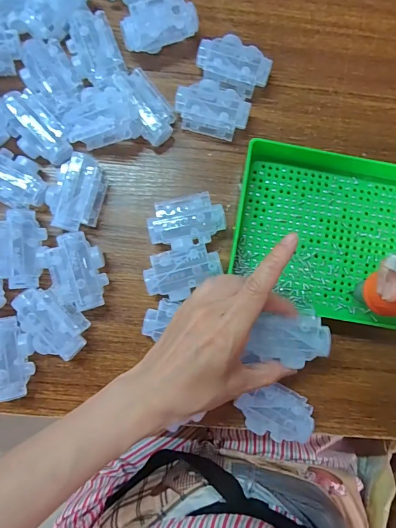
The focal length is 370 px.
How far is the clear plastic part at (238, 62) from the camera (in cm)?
36.2
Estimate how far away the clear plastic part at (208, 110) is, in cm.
35.5
